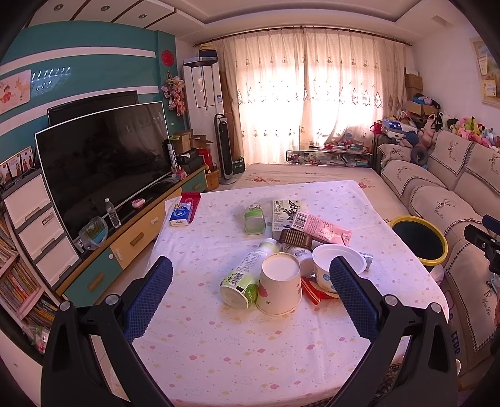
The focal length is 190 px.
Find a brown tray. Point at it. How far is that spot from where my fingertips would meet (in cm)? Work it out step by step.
Where the fingertips would meet: at (247, 256), depth ≈ 13.1 cm
Brown tray: at (295, 239), depth ≈ 34.3 cm
Ahead = object depth − fingertip depth = 34.3 − 13.1 = 21.2 cm
Right of the fingertips ≈ 8.7 cm
Down from the fingertips ≈ 2.7 cm
Distance = √(ahead² + right² + down²) = √(21.2² + 8.7² + 2.7²) = 23.1 cm
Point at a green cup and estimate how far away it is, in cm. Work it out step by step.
Position in the image: (255, 218)
Opposite edges: (255, 206), (255, 234)
Size in the image = 234 − 206 = 28 px
Actual size ≈ 6.7 cm
Distance from the camera = focal length × actual size / size in the image = 190 × 6.7 / 28 = 45.5 cm
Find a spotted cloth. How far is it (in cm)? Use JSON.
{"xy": [237, 351], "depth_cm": 21.7}
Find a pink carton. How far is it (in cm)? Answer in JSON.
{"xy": [322, 227], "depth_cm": 34.7}
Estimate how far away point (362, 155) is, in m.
2.302
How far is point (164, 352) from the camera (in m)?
0.208
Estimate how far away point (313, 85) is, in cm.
231.0
